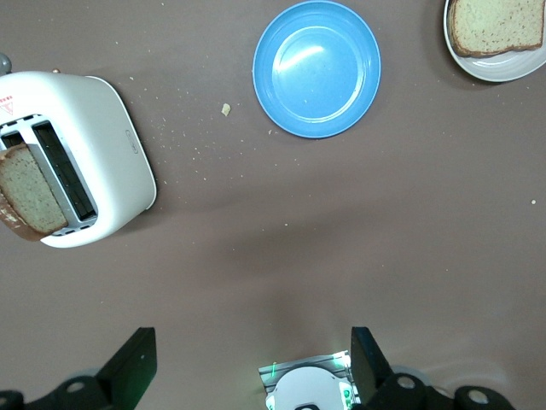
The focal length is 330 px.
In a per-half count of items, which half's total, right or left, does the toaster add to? left
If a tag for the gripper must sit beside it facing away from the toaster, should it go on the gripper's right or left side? right
